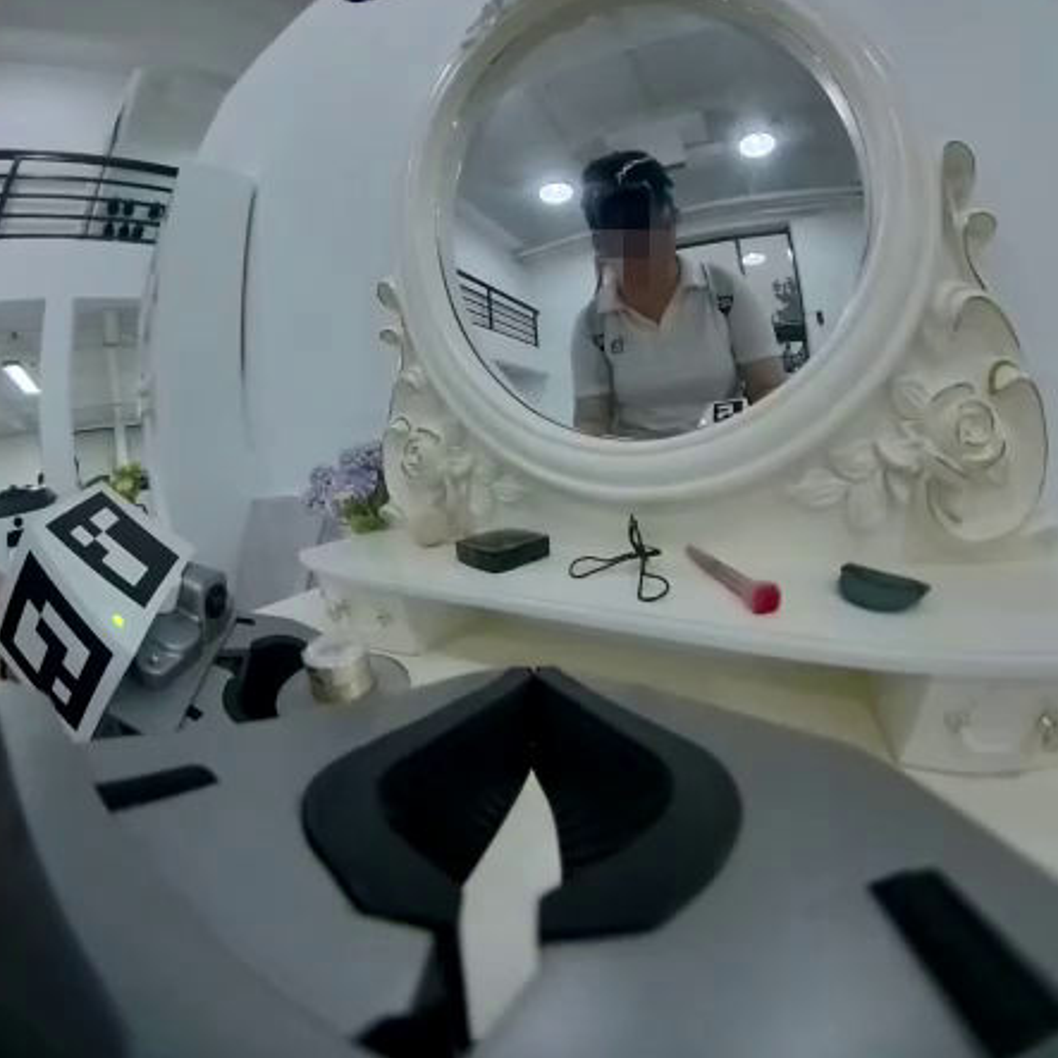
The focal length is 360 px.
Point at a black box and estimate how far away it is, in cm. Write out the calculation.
Pixel: (505, 548)
Opposite edges: (457, 551), (548, 551)
Apparent size = 548 - 457 = 91 px
Physical size ≈ 7.7 cm
Distance = focal length · physical size / apparent size = 360 · 7.7 / 91 = 30.5 cm
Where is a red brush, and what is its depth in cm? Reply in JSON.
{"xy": [758, 595], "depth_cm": 17.4}
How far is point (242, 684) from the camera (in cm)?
13.6
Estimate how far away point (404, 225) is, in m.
0.366
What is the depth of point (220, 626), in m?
0.147
